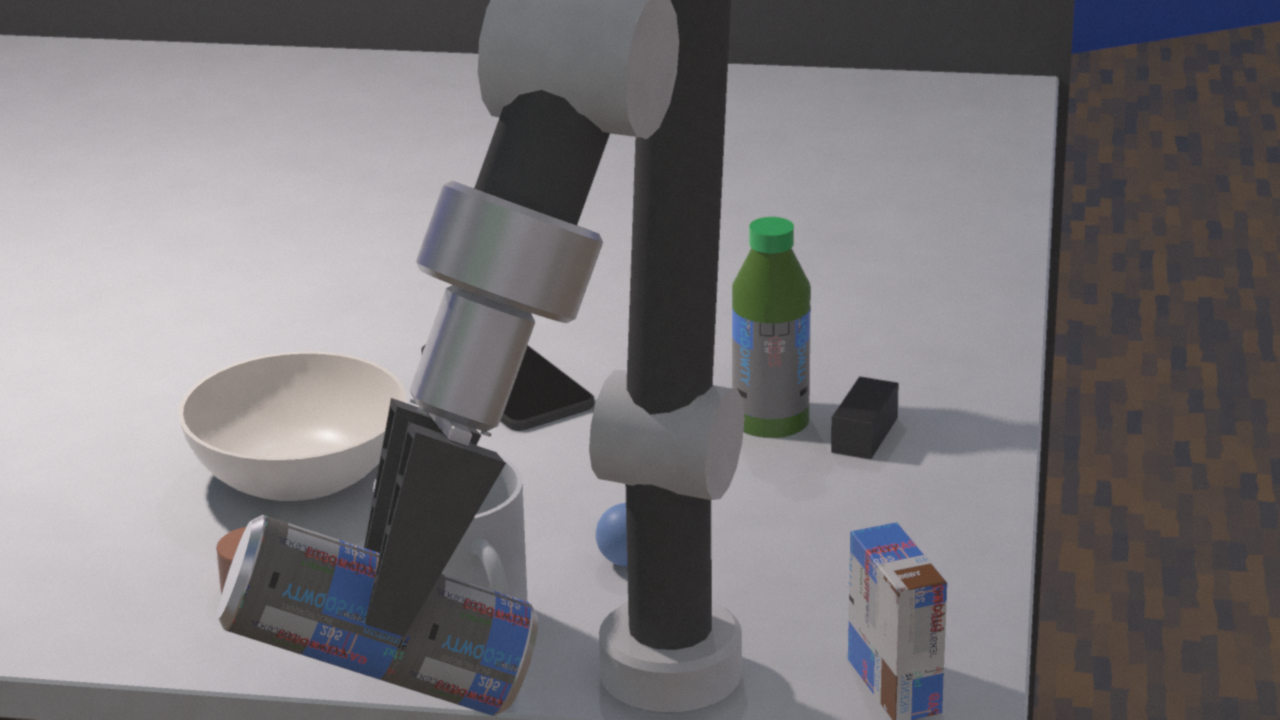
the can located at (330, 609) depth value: 1.20 meters.
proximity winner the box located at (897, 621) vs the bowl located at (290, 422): The box.
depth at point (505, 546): 1.63 meters.
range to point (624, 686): 1.61 meters.
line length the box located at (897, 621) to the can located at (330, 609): 0.46 meters.
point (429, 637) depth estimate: 1.21 meters.
